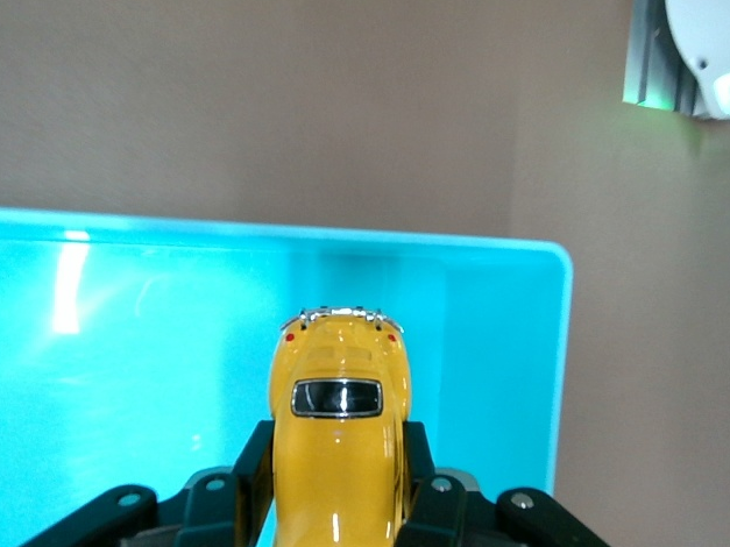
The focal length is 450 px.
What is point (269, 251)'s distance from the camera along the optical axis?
25.5 centimetres

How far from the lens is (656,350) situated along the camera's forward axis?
1.168 ft

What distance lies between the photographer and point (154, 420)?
0.804 feet

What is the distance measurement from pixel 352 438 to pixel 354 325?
0.039 meters

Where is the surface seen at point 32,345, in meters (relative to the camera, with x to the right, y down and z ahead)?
(-0.166, 0.036, 0.224)

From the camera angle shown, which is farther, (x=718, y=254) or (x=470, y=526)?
(x=718, y=254)

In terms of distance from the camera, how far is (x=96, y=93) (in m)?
0.228

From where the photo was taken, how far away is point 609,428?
34.6 cm

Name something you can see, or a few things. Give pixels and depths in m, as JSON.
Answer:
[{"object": "car", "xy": [339, 456], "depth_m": 0.122}]

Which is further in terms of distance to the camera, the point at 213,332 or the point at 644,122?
the point at 644,122

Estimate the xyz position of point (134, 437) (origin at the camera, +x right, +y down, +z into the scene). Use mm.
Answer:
(-125, 89, 243)

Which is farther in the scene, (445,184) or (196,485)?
(445,184)

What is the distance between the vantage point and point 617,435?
34.9 cm

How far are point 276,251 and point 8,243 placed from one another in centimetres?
12.8

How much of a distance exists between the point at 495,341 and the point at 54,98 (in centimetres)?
25.7

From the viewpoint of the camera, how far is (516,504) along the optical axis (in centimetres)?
10.5

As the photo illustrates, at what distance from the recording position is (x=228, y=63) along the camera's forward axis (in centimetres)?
24.6

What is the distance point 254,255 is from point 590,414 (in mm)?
276
